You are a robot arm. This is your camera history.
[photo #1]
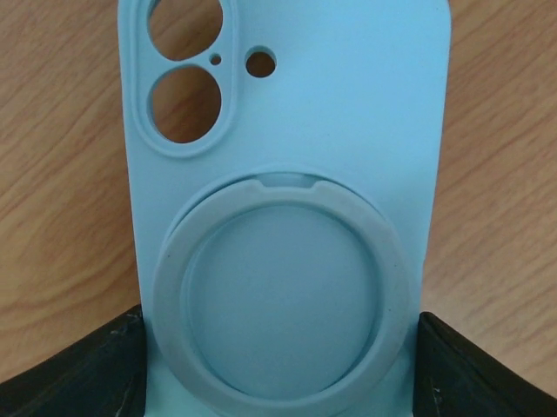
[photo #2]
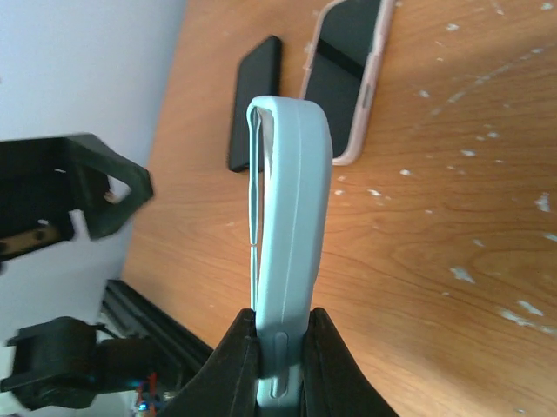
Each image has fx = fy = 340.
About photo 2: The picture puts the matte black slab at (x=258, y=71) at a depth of 383 mm.
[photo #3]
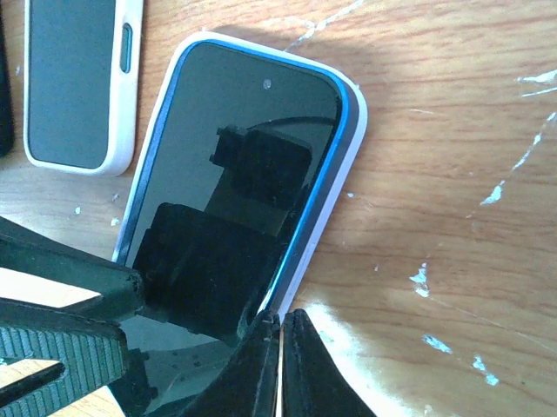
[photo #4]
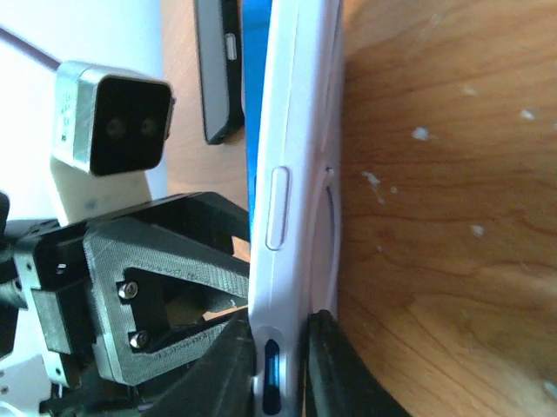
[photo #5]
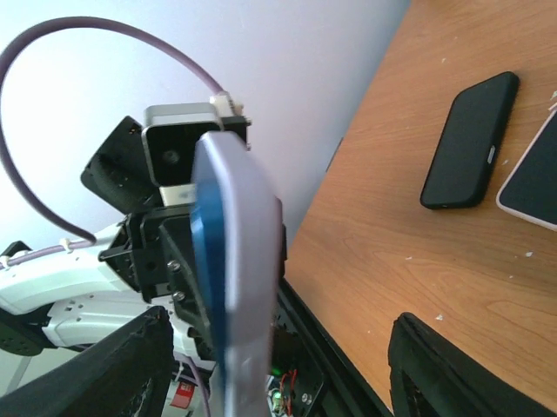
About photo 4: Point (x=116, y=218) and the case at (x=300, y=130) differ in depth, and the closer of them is the case at (x=300, y=130).
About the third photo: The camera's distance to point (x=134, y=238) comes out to 134 mm.
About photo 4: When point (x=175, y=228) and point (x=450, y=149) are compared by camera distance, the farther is point (x=175, y=228).
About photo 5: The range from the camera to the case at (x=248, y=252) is 77 mm.
